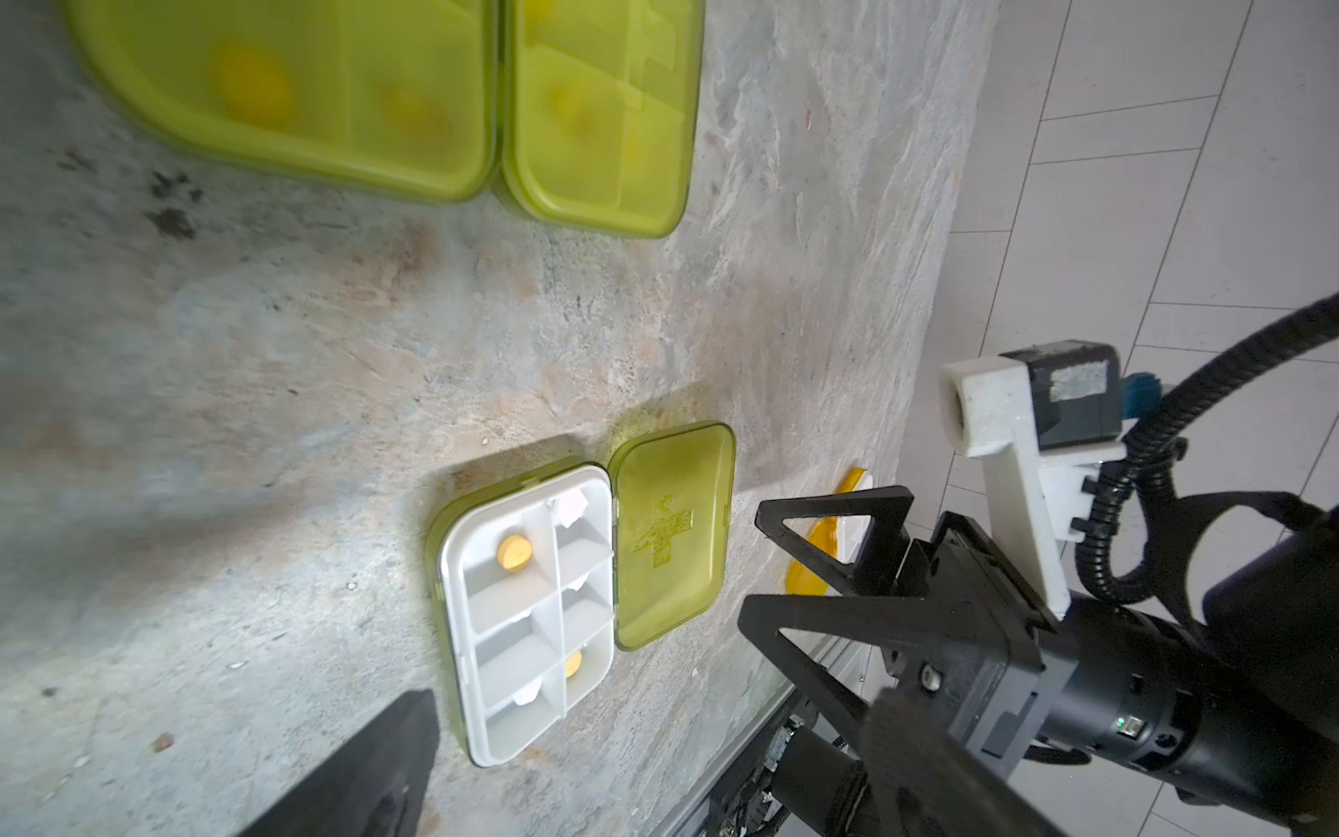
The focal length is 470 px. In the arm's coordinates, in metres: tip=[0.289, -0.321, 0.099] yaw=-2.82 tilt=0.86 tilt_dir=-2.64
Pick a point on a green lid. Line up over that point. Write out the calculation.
Green lid: at (671, 469)
Where the gripper would land: (464, 559)
Gap right in the image: about 0.097 m
Gap up in the image: about -0.003 m
Image right, in the arm's axes = (cos(yaw), sin(yaw)) = (cos(-2.82), sin(-2.82)) = (-0.949, -0.316)
Image up, in the arm's axes = (-sin(yaw), cos(yaw)) = (0.316, -0.949)
Move = gap right * image right + gap up * image up = 0.097 * (-0.949, -0.316) + (-0.003) * (0.316, -0.949) = (-0.093, -0.028) m
New position = tip + move = (0.289, -0.321) + (-0.093, -0.028) = (0.196, -0.349) m
Length of the move = sqrt((-0.093)^2 + (-0.028)^2) = 0.097 m
Lined up before the move (within 0.02 m)? 0.097 >= 0.02, so no
